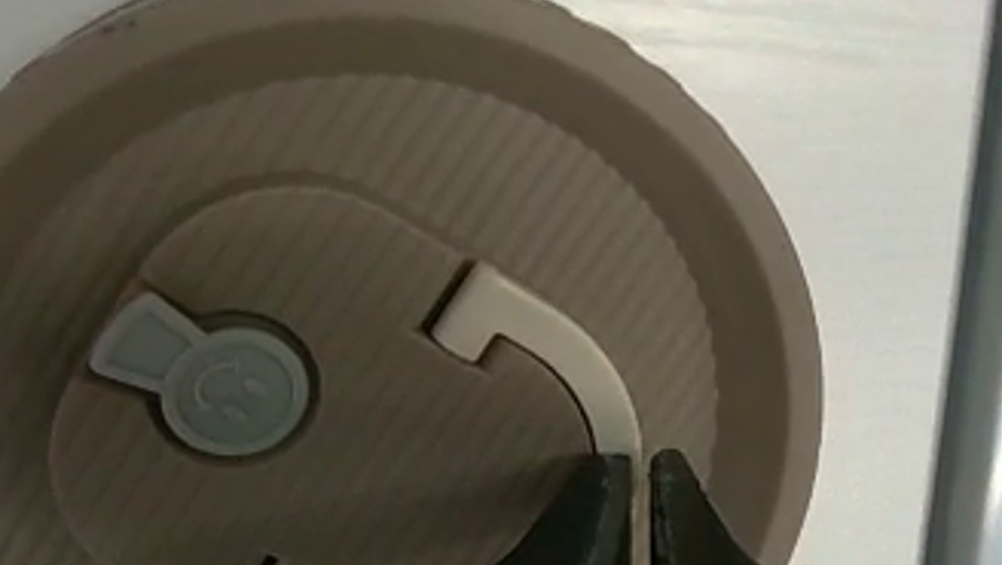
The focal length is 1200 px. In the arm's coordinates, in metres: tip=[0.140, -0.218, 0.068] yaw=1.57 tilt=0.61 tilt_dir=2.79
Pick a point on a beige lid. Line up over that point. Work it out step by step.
Beige lid: pixel (242, 328)
Where the gripper would land: (549, 334)
Gap right in the picture ≈ -0.044 m
Gap up in the picture ≈ 0.025 m
Picture right, in the arm's axes = (cos(yaw), sin(yaw)) = (cos(1.57), sin(1.57)) = (0.001, 1.000)
Picture up, in the arm's axes = (-sin(yaw), cos(yaw)) = (-1.000, 0.001)
Move = gap right * picture right + gap up * picture up = -0.044 * (0.001, 1.000) + 0.025 * (-1.000, 0.001) = (-0.025, -0.044) m
Target = tip + move = (0.140, -0.218) + (-0.025, -0.044) = (0.115, -0.262) m
Distance to move = sqrt((-0.025)^2 + (-0.044)^2) = 0.051 m
Lined up to begin with (within 0.02 m)? 0.051 >= 0.02, so no
